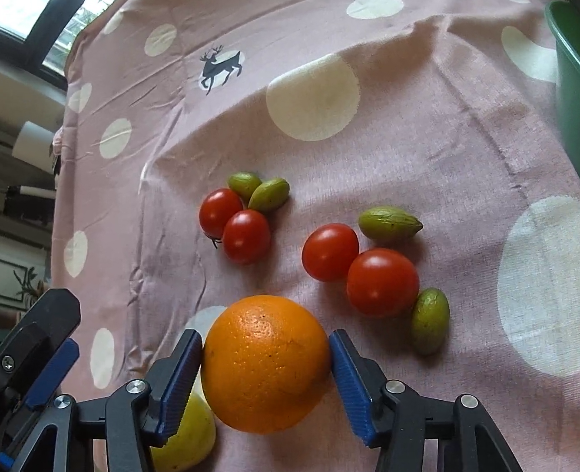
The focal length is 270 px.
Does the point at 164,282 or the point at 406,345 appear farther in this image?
the point at 164,282

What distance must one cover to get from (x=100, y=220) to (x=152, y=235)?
7.36 inches

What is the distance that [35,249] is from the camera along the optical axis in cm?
147.2

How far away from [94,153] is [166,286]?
320 mm

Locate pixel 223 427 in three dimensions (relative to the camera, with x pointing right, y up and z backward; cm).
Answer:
(-3.9, -11.8, -13.1)

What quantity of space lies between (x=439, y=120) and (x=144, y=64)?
43.5cm

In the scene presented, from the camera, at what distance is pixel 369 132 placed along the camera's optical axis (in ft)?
0.50

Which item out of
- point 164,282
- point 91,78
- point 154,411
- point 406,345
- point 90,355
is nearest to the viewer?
point 154,411

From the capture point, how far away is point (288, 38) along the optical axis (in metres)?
0.24

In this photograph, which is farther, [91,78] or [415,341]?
[91,78]

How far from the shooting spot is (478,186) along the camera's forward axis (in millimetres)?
103

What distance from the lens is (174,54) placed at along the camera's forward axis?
317mm

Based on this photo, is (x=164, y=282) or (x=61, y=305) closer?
(x=61, y=305)

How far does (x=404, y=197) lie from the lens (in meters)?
0.13

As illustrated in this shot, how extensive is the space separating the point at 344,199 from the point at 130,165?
0.982ft

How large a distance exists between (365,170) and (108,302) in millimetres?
284

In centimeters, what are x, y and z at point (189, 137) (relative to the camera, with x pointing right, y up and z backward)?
(-8.3, 8.5, -20.6)

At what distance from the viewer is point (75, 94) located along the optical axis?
1.157 ft

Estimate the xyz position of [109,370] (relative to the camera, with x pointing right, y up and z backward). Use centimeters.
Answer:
(-18.6, -13.6, -20.6)

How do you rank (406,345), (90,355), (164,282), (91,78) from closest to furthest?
1. (406,345)
2. (164,282)
3. (90,355)
4. (91,78)

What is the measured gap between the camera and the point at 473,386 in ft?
0.27

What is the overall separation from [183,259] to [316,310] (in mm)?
109

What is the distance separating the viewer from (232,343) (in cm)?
9.7
